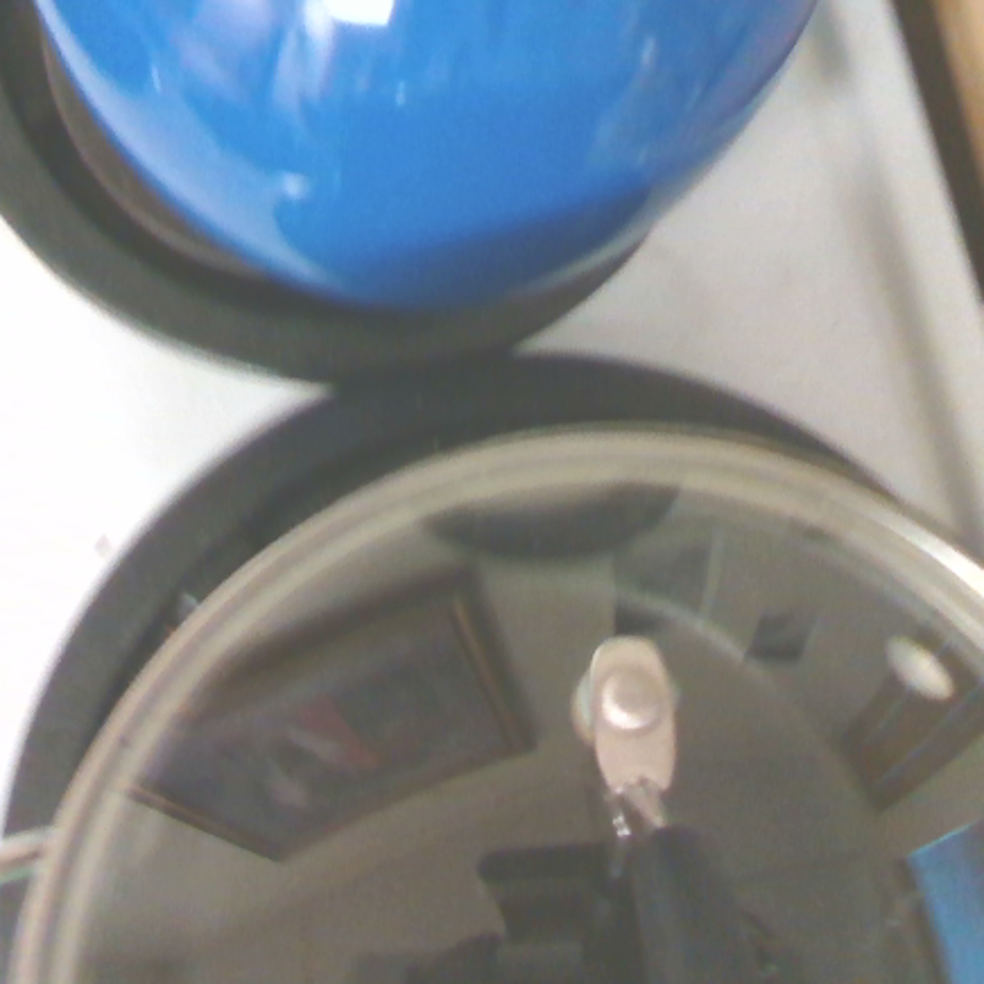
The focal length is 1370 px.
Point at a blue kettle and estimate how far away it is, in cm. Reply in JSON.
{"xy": [415, 102], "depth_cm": 22.3}
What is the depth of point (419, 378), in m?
0.32
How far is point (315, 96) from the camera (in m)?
0.22
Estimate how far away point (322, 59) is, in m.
0.22
